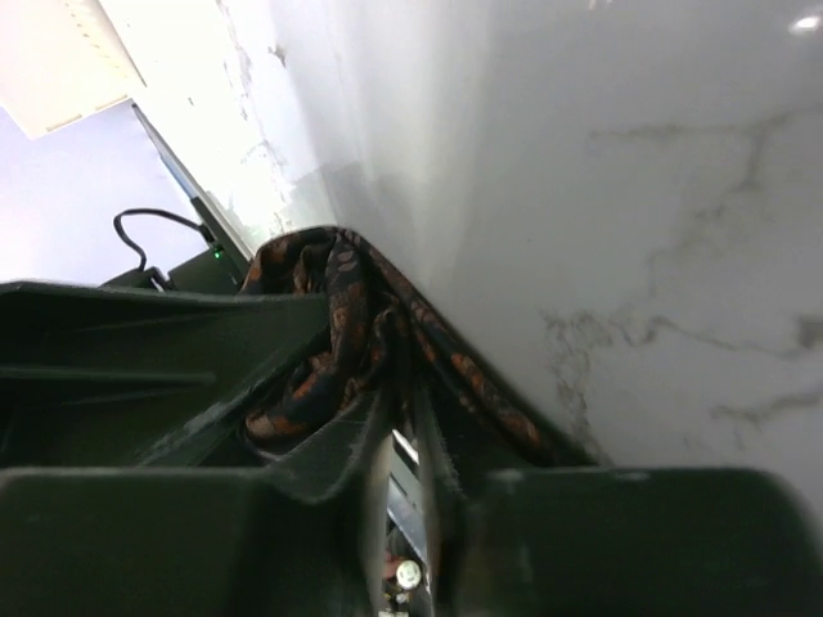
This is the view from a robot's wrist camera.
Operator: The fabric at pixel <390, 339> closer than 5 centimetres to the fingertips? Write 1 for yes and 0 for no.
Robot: 1
